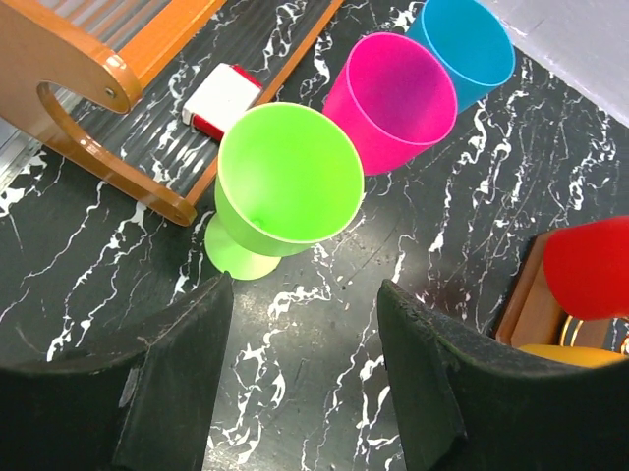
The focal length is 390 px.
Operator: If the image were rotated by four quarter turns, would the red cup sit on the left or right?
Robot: right
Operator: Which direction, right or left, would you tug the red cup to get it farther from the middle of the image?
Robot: right
